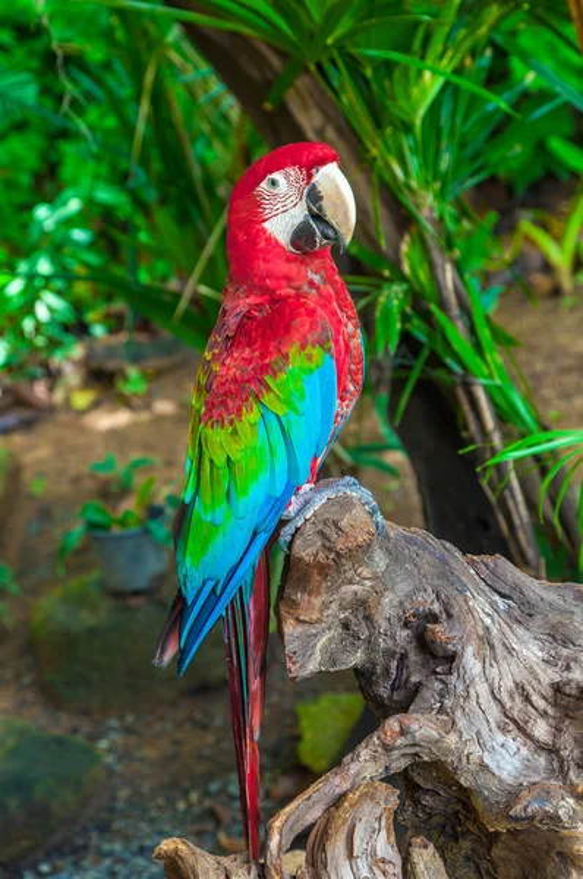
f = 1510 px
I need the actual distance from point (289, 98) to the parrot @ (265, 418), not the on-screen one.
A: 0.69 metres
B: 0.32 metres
A
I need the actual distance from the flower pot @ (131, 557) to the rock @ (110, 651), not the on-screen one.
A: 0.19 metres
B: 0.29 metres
A
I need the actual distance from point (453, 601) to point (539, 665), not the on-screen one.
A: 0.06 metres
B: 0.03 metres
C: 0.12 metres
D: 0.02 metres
C
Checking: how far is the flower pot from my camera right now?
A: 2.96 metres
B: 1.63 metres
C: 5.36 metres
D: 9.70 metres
A
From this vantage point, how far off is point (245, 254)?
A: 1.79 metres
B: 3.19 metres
A
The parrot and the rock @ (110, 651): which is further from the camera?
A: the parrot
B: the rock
B
